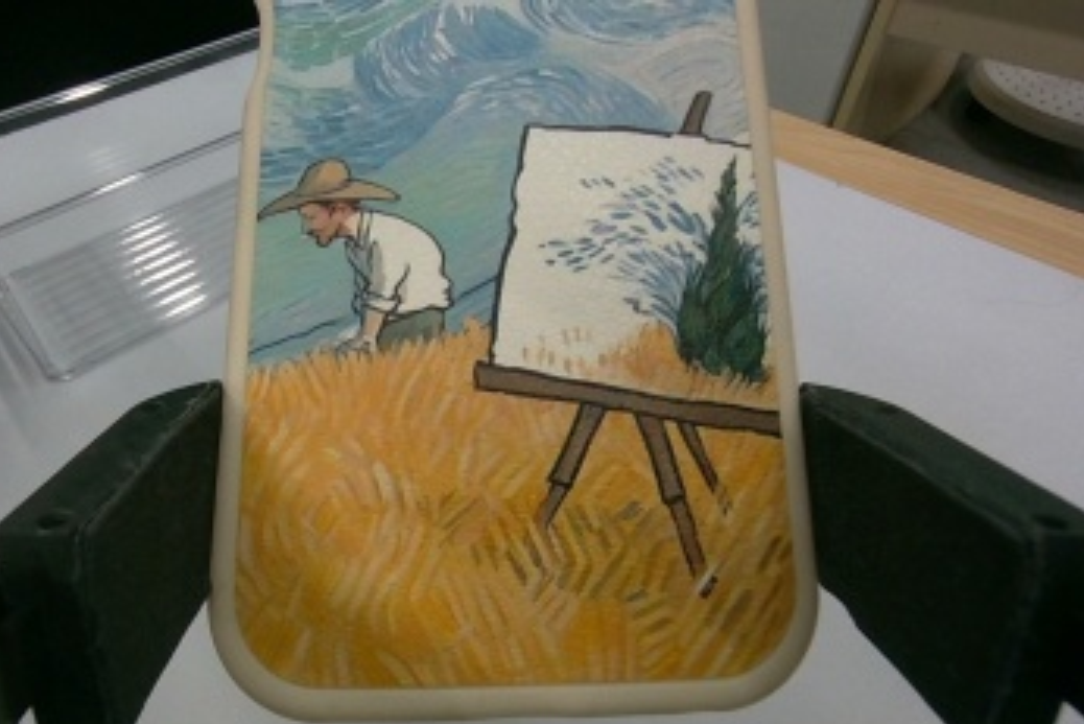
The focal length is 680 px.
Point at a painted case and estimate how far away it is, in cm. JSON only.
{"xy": [515, 543], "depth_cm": 8.2}
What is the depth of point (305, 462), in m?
0.084
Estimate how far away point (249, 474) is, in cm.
8.5
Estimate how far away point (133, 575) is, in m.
0.066
